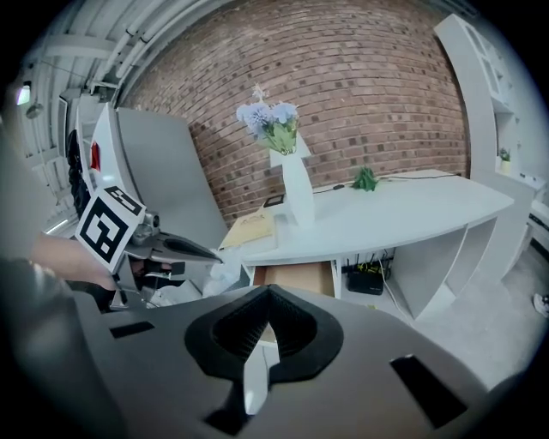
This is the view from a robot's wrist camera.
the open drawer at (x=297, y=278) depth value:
49 cm
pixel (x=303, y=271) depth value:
50 cm
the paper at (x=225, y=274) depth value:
18 cm
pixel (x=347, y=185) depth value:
65 cm
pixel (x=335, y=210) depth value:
43 cm
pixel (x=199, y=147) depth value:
82 cm
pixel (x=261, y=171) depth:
82 cm
